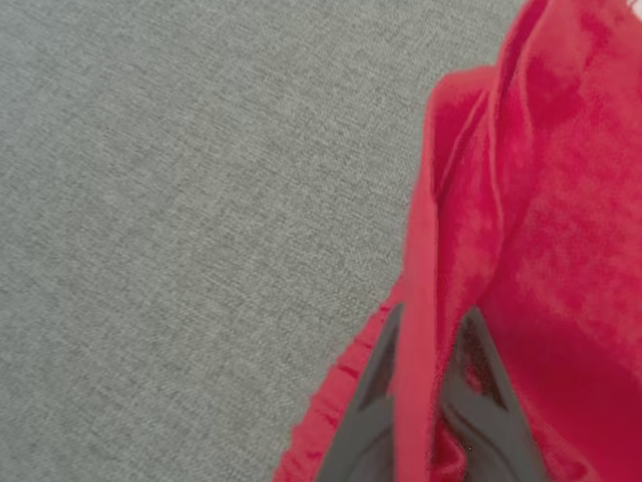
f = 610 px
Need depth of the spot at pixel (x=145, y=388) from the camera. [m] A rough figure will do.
0.16 m.
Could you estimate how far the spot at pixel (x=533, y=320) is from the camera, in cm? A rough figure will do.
13 cm.
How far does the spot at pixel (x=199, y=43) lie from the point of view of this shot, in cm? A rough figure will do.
20 cm.
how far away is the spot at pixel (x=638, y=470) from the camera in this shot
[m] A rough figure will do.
0.11 m.
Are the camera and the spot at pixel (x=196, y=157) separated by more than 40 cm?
No.
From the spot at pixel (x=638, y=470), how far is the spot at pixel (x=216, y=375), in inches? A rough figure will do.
4 in.
